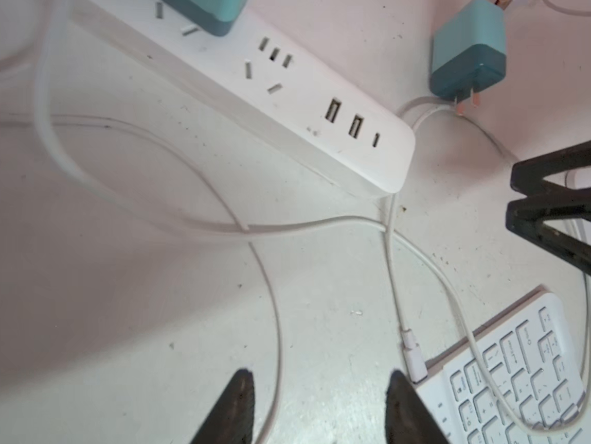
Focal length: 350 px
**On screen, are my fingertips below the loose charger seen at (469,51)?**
yes

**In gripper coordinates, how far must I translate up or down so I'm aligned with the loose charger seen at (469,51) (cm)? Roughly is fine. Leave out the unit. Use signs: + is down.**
-7

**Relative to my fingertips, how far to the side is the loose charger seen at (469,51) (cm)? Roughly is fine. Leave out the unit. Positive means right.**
+9

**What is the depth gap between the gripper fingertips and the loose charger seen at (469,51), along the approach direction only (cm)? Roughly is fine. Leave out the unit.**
16

